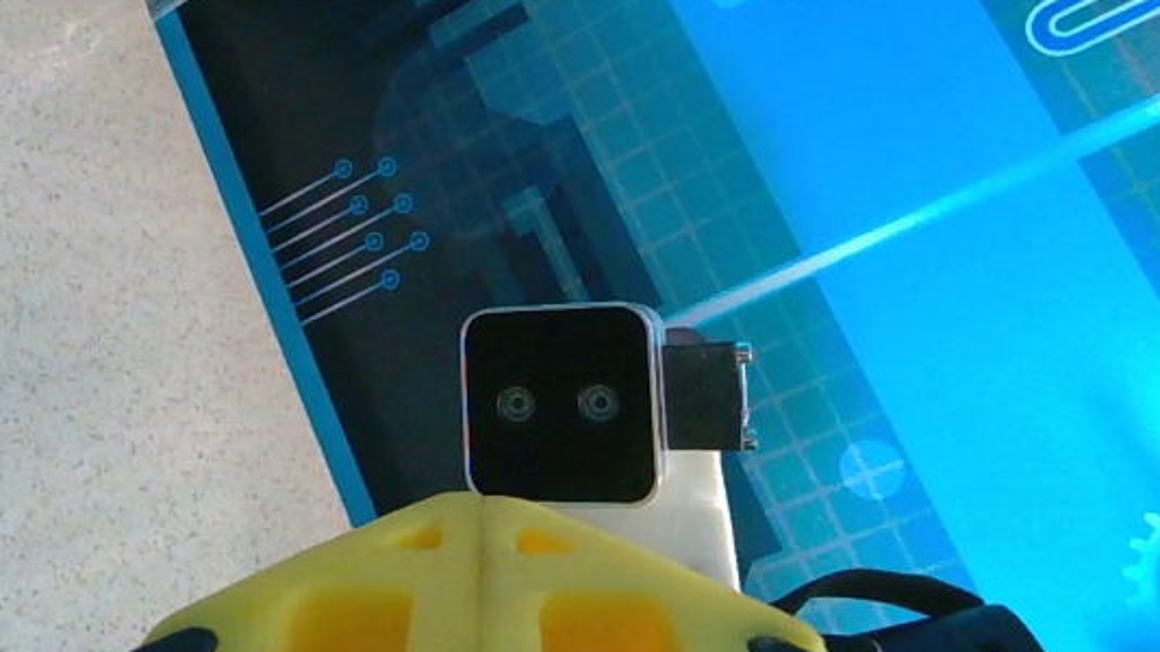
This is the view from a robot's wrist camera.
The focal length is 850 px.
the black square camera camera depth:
7.1 inches.
